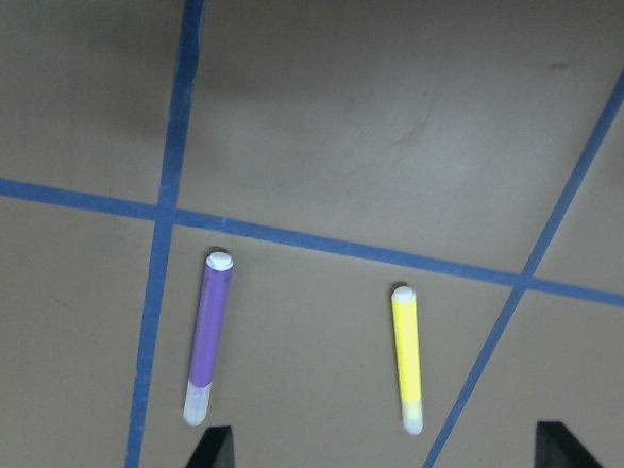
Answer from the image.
Input: How far forward until the jaws are level with the purple pen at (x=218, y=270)?
Output: approximately 5.2 inches
Input: Would you say the purple pen is left or right of the gripper?
Output: left
Input: Along the gripper frame's vertical axis, how far is the purple pen from where the gripper points?
Output: up by 1.4 inches
